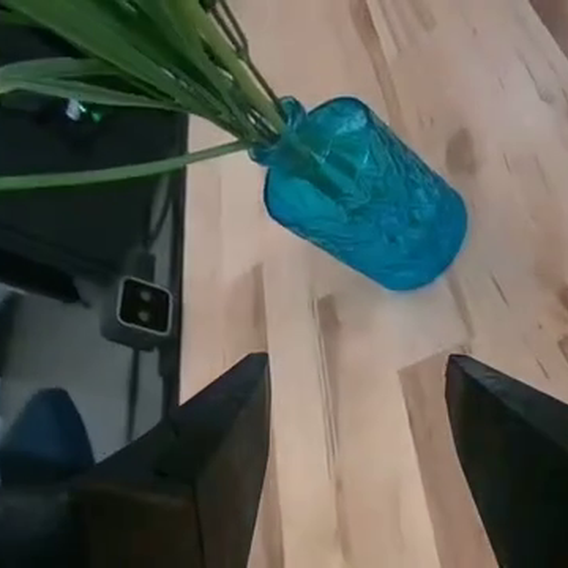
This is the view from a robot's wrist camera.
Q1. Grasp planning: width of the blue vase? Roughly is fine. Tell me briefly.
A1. From the image, the width of the blue vase is estimated at 2 inches.

